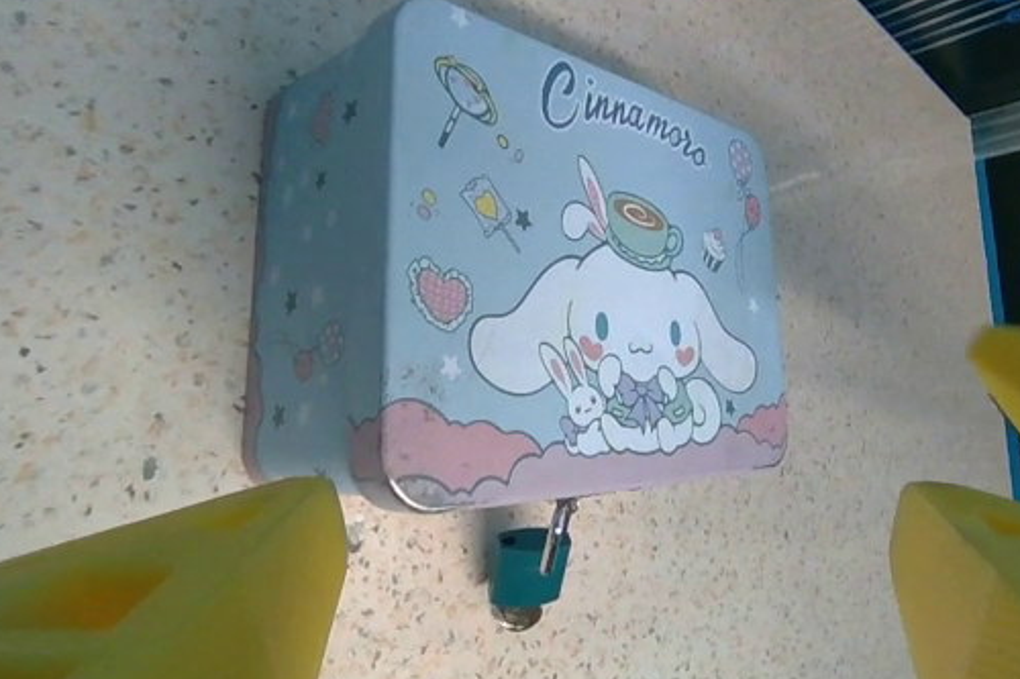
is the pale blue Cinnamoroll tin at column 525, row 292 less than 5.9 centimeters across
no

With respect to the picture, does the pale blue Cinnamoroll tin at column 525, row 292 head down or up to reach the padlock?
down

